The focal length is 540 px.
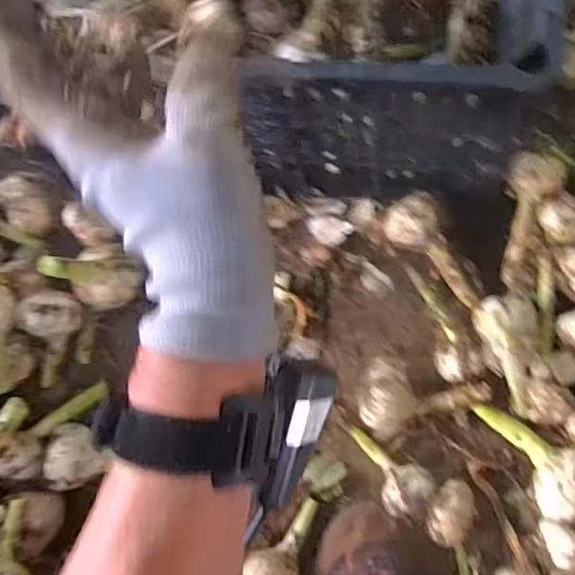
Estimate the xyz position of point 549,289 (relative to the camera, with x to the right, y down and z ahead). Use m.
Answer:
(0.245, 0.002, 0.461)

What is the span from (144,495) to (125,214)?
10.8 centimetres

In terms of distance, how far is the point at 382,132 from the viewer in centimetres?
40.6

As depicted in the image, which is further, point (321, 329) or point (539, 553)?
point (321, 329)

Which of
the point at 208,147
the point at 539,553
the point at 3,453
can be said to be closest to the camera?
the point at 208,147

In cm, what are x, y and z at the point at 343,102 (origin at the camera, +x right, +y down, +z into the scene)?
(4.2, -13.1, 36.8)

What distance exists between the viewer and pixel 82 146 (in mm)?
224

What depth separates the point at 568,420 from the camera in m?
0.43

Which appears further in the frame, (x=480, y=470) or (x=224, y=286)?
(x=480, y=470)

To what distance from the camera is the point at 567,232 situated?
460 mm

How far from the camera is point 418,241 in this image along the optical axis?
18.72 inches

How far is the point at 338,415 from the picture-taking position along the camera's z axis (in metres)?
0.51

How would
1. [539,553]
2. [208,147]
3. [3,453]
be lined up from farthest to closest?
[3,453]
[539,553]
[208,147]

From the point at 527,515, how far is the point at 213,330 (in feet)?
1.26

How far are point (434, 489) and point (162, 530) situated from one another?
0.979 ft

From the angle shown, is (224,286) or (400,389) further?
(400,389)

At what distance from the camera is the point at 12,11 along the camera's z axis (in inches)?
9.10

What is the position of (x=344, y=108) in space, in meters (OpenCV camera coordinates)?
(0.044, -0.130, 0.377)

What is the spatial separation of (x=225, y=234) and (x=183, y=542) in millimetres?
119

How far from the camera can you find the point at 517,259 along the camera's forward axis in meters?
0.48

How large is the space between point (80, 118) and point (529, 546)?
457 millimetres

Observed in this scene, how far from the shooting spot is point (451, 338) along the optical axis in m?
0.47

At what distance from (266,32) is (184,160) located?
0.934 ft
